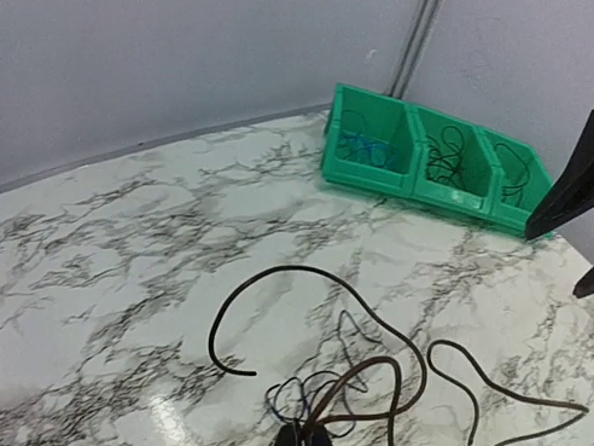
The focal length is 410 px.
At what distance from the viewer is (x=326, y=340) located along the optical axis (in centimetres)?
37.3

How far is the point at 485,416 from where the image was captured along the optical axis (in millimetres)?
339

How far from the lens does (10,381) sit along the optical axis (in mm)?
269

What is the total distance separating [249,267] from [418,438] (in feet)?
0.77

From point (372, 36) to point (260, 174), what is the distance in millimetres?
371

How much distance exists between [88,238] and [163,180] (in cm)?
12.5

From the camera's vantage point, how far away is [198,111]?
0.57 m

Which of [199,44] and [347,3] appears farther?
[347,3]

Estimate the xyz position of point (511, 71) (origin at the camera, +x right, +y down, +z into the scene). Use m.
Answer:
(0.385, -0.273, 0.632)

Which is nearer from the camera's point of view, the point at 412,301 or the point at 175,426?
the point at 175,426

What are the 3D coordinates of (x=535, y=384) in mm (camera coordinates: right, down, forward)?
(264, 178, 374)

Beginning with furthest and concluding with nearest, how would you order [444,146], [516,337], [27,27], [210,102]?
[444,146]
[210,102]
[516,337]
[27,27]

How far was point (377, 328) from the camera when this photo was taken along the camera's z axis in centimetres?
39.4

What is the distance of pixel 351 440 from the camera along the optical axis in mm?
305

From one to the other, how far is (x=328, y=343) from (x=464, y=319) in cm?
16.6

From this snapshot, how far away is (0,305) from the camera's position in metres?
0.31

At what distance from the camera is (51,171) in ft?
1.49

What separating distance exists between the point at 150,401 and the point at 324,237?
0.26m

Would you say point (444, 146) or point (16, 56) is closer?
point (16, 56)

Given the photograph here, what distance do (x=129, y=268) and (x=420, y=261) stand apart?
0.33m

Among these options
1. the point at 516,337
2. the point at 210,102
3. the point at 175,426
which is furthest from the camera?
the point at 210,102

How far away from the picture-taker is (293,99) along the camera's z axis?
2.240ft

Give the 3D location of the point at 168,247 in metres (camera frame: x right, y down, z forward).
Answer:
(-0.135, 0.025, 0.413)
